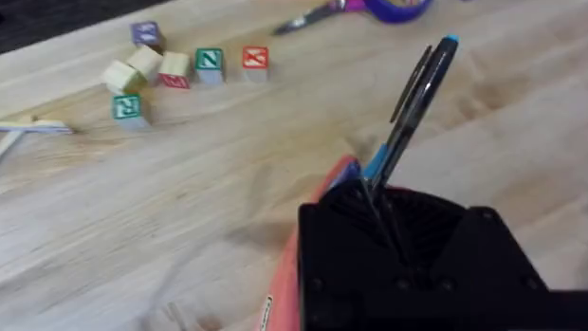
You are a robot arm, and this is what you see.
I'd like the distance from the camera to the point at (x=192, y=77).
about 0.424 m
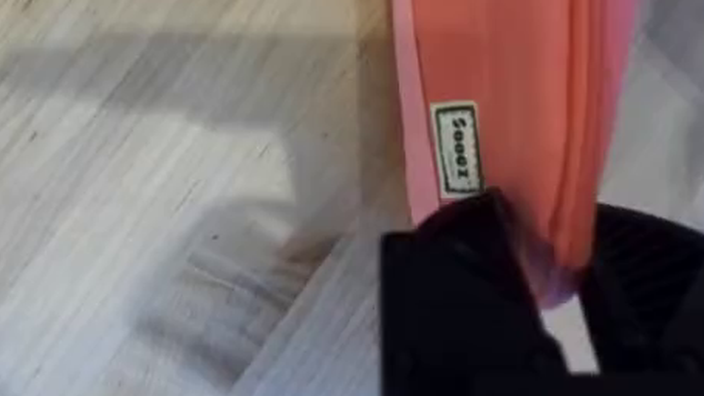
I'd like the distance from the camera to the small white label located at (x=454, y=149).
about 0.203 m
